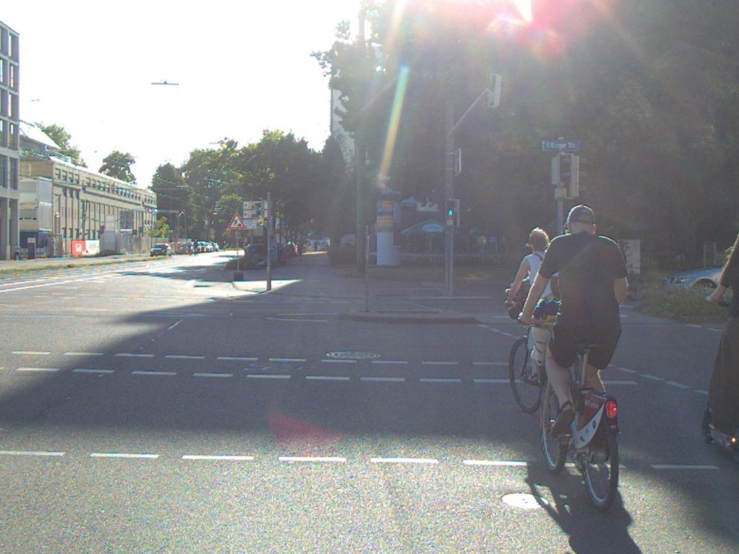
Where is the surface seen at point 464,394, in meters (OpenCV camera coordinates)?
(1.01, 1.20, 11.82)

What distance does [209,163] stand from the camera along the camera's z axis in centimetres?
7532

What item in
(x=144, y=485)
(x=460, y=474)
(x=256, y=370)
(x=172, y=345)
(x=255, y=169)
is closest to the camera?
(x=144, y=485)

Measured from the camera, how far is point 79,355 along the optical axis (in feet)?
48.4

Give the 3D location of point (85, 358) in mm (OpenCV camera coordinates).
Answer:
(-3669, 1010, 14269)

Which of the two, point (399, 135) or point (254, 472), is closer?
point (254, 472)

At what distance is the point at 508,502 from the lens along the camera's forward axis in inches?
275

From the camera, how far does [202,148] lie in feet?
249

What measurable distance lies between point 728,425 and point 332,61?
4181 centimetres

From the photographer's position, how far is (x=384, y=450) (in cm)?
863

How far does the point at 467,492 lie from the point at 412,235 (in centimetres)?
7106

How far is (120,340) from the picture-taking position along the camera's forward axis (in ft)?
54.9

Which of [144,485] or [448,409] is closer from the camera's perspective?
[144,485]

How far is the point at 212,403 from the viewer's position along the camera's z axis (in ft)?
35.4

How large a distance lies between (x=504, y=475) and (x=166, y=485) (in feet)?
7.71

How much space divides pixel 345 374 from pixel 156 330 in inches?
236

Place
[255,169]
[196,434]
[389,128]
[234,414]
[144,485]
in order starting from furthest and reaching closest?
[255,169] > [389,128] > [234,414] > [196,434] > [144,485]

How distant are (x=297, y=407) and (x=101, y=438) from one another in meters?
2.39

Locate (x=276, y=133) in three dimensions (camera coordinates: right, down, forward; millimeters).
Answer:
(-6351, -9276, 74582)

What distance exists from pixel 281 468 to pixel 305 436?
4.48 feet

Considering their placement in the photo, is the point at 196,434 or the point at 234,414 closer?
the point at 196,434

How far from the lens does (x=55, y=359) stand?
14223 millimetres

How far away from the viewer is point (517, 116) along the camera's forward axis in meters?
40.8
